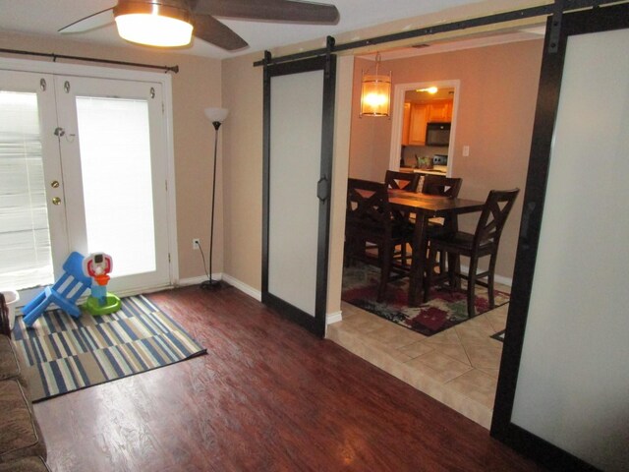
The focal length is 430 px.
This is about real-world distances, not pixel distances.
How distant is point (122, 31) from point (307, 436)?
1984mm

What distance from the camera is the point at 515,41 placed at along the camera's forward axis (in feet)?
13.1

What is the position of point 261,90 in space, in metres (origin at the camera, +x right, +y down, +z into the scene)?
(-0.44, -1.21, 3.59)

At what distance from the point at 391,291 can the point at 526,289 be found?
1984 mm

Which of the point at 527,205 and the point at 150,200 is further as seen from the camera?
the point at 150,200

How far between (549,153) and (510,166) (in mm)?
2516

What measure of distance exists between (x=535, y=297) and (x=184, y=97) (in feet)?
11.0

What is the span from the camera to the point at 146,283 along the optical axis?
4105mm

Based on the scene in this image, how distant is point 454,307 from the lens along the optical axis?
11.8 feet

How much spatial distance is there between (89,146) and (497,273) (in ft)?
13.1

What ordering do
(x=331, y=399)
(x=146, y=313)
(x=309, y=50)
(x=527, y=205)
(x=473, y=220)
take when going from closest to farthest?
1. (x=527, y=205)
2. (x=331, y=399)
3. (x=309, y=50)
4. (x=146, y=313)
5. (x=473, y=220)

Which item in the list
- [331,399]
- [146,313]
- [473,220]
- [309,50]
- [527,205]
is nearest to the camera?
[527,205]

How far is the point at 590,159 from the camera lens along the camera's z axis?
1.77 meters

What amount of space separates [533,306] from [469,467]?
0.81 m

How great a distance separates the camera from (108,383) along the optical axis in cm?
262

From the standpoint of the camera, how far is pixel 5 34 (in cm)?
313

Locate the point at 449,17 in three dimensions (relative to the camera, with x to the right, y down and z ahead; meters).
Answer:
(0.69, -1.12, 2.21)

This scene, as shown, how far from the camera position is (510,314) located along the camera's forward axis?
207 centimetres

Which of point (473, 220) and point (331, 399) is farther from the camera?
point (473, 220)

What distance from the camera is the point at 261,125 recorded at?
12.0 ft

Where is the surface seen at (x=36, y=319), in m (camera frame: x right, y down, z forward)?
(-2.18, 0.65, 3.37)

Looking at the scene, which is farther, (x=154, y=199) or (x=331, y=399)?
(x=154, y=199)

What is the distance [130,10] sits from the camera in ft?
4.53
